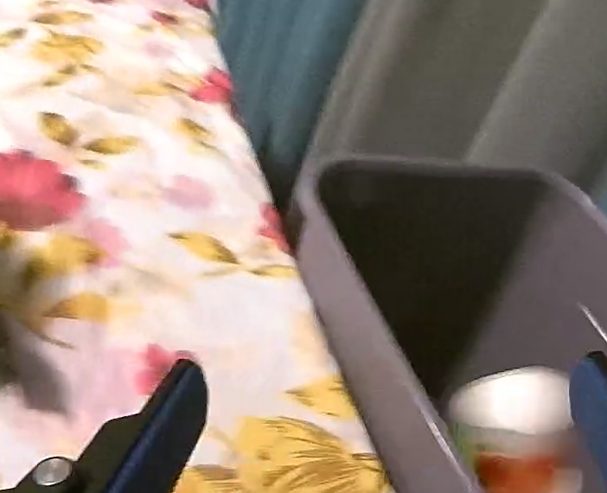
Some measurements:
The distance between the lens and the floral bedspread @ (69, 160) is 28.3 cm.
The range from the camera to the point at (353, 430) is 21.3 cm.
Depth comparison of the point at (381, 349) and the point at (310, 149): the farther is the point at (310, 149).
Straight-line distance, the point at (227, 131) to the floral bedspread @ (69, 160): 11.2 cm.
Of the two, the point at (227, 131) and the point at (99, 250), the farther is the point at (227, 131).
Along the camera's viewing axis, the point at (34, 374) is 18.8 cm out.
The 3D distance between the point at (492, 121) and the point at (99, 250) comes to 30.3 cm.
